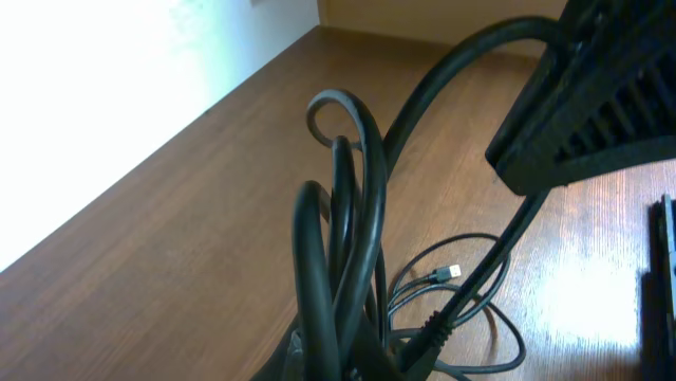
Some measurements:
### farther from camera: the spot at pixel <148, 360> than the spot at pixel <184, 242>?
no

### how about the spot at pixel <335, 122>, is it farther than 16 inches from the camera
yes

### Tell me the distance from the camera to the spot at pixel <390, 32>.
around 33.8 inches

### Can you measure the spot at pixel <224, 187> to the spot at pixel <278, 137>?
around 5.5 inches

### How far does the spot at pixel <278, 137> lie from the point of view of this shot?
around 24.2 inches

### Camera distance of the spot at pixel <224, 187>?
around 21.2 inches

